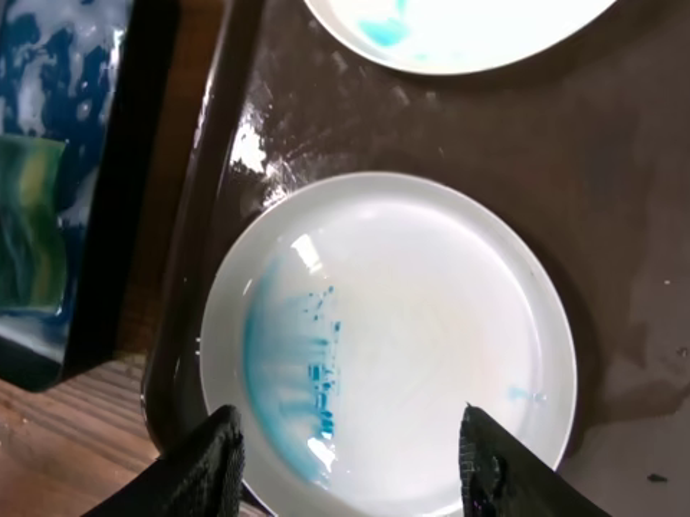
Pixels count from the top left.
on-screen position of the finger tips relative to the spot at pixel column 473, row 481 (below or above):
above
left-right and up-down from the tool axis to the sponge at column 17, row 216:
212 millimetres to the left, 27 millimetres down
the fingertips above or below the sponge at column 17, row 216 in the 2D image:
below
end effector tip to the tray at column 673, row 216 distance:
184 millimetres
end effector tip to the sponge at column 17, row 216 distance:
295 millimetres
